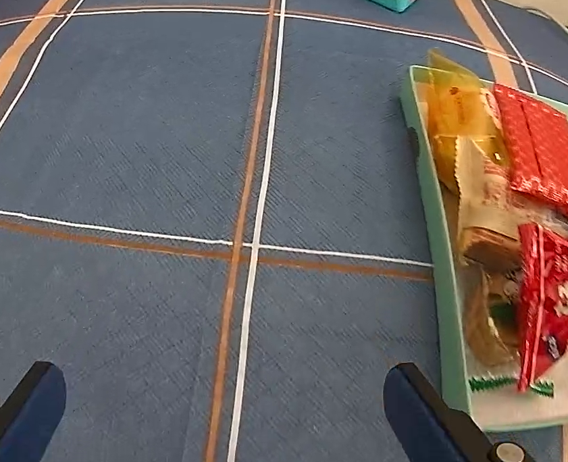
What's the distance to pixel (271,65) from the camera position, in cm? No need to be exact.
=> 29 centimeters.
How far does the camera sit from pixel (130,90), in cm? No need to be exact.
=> It's 27 centimeters away.
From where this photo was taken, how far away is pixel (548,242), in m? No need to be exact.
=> 0.16 meters.
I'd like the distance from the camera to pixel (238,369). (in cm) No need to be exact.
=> Somewhere near 19 centimeters.
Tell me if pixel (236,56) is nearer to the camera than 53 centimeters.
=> Yep.
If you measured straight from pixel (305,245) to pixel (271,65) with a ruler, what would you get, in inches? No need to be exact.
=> 6 inches or so.
